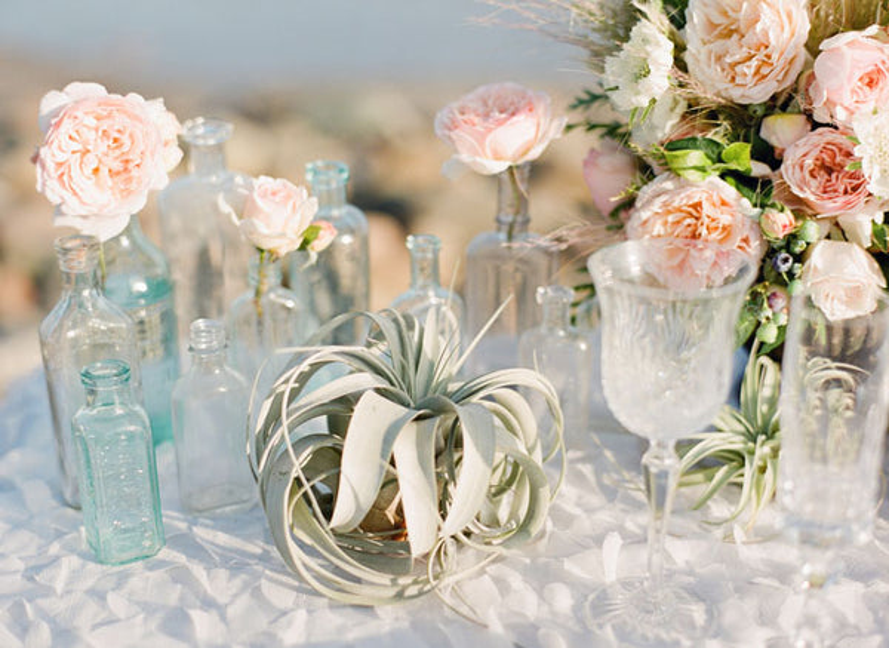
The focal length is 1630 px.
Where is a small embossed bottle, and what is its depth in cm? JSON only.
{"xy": [116, 467], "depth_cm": 78.7}
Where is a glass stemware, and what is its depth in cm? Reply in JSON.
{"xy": [663, 396], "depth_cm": 70.5}
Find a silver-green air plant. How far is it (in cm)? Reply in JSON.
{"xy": [400, 461], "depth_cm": 73.9}
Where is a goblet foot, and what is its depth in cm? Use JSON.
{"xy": [648, 613], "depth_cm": 74.6}
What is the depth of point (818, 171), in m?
0.801
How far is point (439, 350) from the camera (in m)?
0.792
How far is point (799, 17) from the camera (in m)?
0.799
